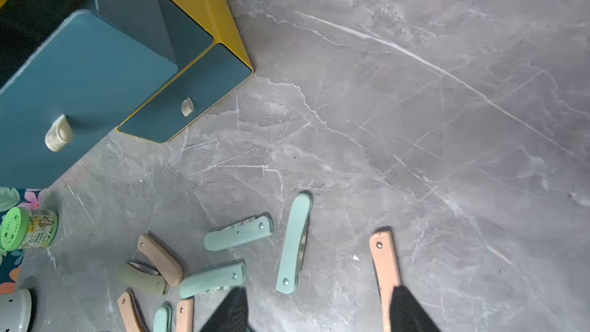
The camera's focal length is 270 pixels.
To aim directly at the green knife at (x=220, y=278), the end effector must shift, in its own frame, down.
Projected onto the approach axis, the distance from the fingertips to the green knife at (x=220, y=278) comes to 16.0 cm.
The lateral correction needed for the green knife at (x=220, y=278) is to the left.
